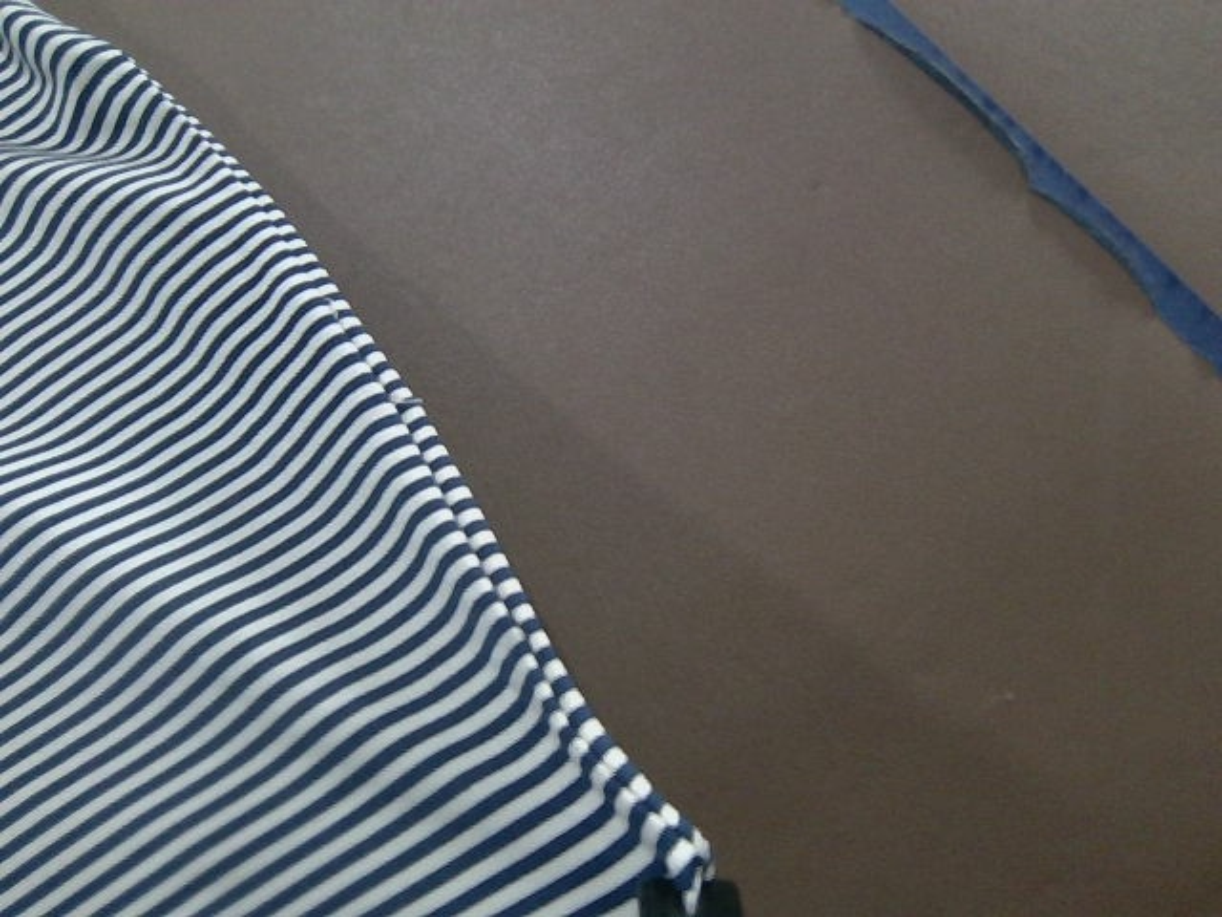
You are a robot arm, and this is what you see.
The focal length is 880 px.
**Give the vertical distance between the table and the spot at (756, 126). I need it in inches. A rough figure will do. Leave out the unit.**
0

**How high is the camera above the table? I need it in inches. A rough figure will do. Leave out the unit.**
8

